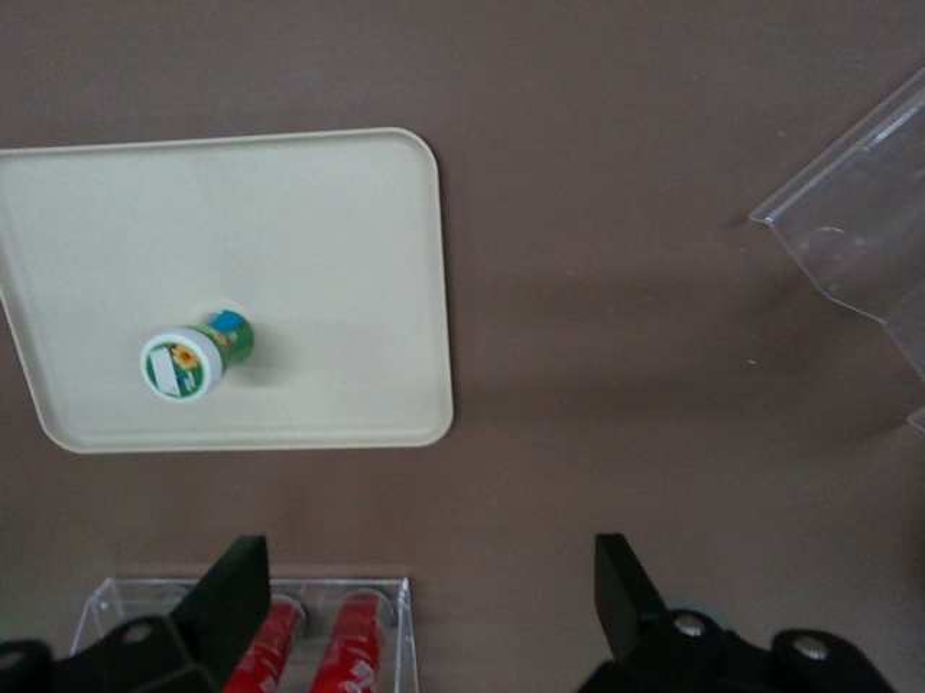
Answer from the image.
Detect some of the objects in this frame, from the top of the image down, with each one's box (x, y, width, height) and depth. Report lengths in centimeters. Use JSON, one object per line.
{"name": "clear plastic container", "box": [750, 69, 175, 309], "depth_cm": 43.5}
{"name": "white tray", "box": [0, 128, 452, 324], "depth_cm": 45.6}
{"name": "clear plastic container", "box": [71, 578, 348, 115], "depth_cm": 57.6}
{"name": "red can", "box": [311, 589, 81, 104], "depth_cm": 46.8}
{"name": "red can", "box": [223, 595, 83, 98], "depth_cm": 47.7}

